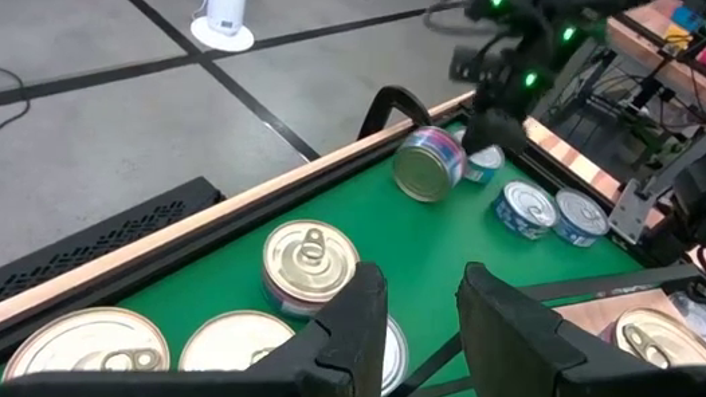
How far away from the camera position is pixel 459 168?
0.544 meters

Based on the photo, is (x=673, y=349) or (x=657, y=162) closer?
(x=673, y=349)

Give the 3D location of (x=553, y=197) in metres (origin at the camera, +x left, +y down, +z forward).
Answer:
(-0.316, -0.001, 0.665)

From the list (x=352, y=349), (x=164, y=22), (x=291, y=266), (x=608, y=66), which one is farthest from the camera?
(x=608, y=66)

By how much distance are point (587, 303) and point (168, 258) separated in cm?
33.7

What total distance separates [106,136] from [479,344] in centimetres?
175.8

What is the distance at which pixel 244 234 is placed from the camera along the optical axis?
1.427ft

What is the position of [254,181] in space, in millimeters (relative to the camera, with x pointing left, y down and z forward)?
(366, -62, 1652)

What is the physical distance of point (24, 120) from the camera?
1519 millimetres

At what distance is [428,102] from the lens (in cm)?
249.9

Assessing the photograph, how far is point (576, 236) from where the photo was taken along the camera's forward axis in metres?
0.586

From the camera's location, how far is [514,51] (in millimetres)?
475

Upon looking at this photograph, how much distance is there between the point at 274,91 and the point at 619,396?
84.47 inches

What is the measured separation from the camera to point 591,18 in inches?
16.99

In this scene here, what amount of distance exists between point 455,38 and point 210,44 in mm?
1925

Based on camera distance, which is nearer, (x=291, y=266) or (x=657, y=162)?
(x=291, y=266)

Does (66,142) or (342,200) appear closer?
(342,200)

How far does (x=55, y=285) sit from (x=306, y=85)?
1.975m

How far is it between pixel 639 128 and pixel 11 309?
331.8cm

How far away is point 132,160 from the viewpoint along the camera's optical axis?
1539 millimetres

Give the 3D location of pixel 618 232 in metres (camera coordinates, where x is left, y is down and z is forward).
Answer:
(-0.398, 0.051, 0.623)

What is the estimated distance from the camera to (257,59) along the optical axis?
7.292ft

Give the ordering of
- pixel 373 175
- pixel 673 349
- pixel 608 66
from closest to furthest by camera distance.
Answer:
pixel 673 349
pixel 373 175
pixel 608 66
